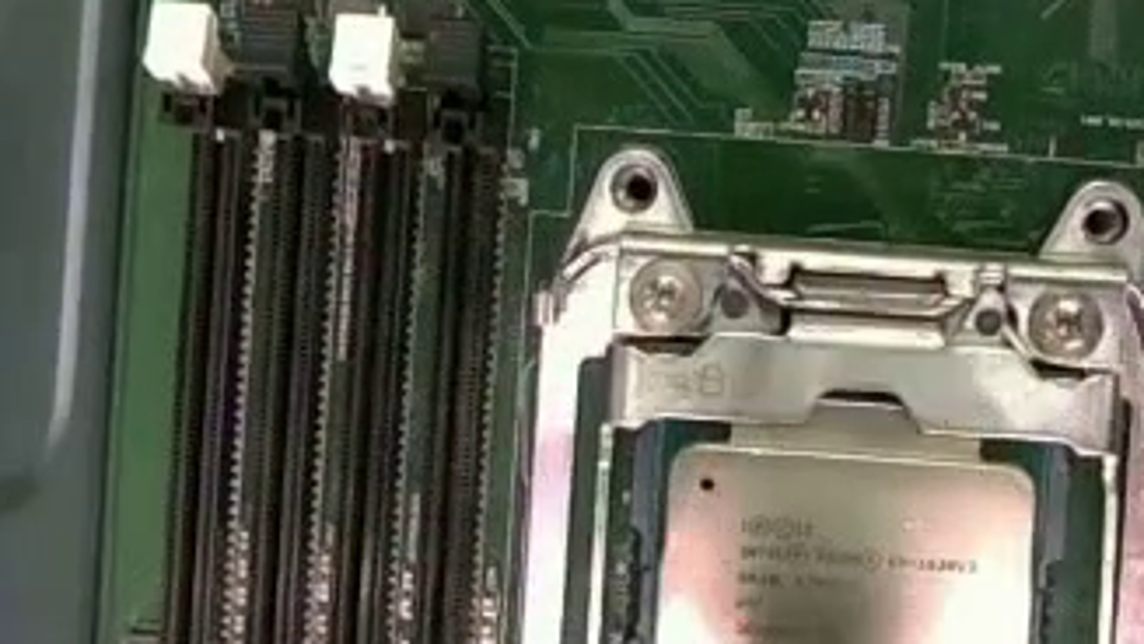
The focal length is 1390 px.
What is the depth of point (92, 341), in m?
0.164
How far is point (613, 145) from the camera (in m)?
0.167
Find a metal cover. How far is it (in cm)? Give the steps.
Pixel: (848, 565)
Endpoints: (663, 582), (1030, 611)
Size in the image = √((1030 - 663)² + (611 - 582)²) = 368 px
Actual size ≈ 4.2 cm
Depth = focal length × actual size / size in the image = 1390 × 4.2 / 368 = 15.9 cm
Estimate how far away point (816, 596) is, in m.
0.158
